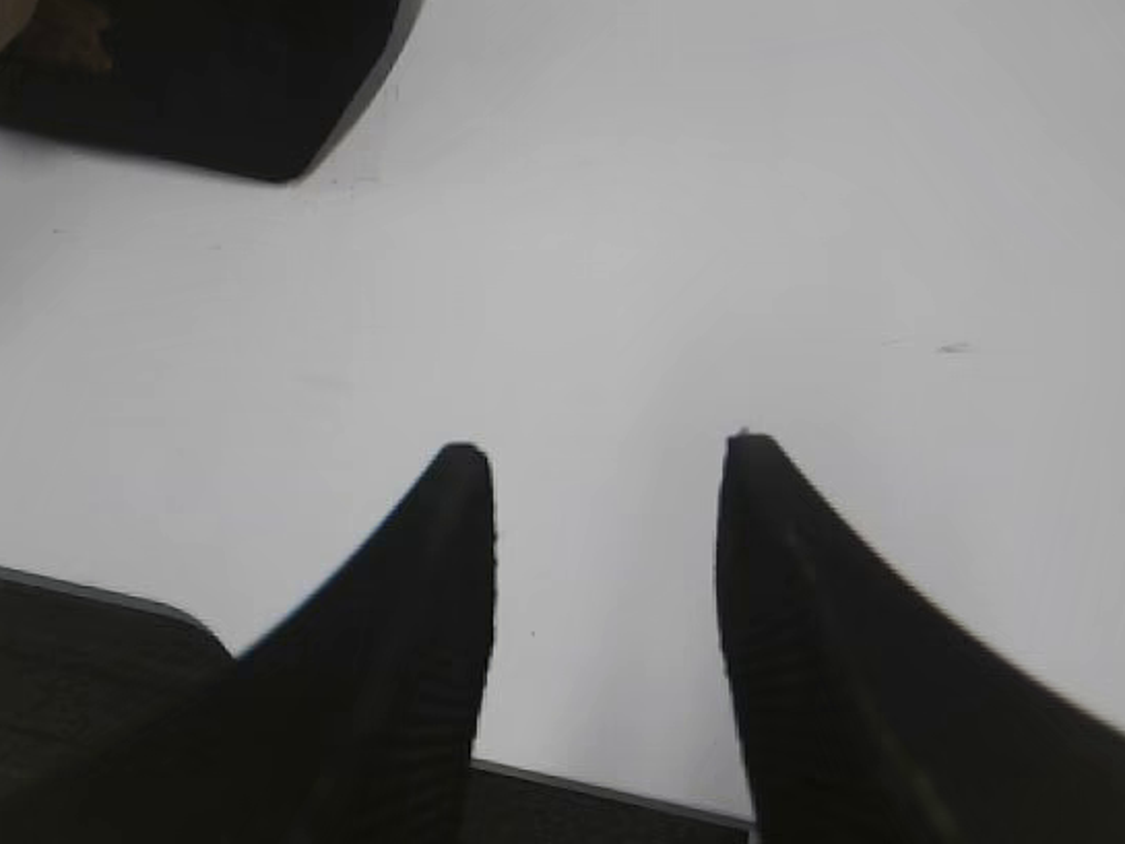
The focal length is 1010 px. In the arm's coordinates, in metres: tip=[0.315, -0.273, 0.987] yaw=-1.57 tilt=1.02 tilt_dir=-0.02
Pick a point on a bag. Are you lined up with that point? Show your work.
Bag: at (211, 27)
Going straight down, the gripper lands at: (580, 802)
Error right in the image ≈ -0.133 m
Error up in the image ≈ 0.246 m
Image right, in the arm's axes = (cos(yaw), sin(yaw)) = (cos(-1.57), sin(-1.57)) = (0.001, -1.000)
Image up, in the arm's axes = (-sin(yaw), cos(yaw)) = (1.000, 0.001)
Move = error right × image right + error up × image up = -0.133 × (0.001, -1.000) + 0.246 × (1.000, 0.001) = (0.246, 0.133) m
Goal = tip + move = (0.315, -0.273) + (0.246, 0.133) = (0.561, -0.140) m
Distance to move = √(0.246² + 0.133²) = 0.280 m
Lined up (within 0.02 m)? 0.280 ≥ 0.02, so no
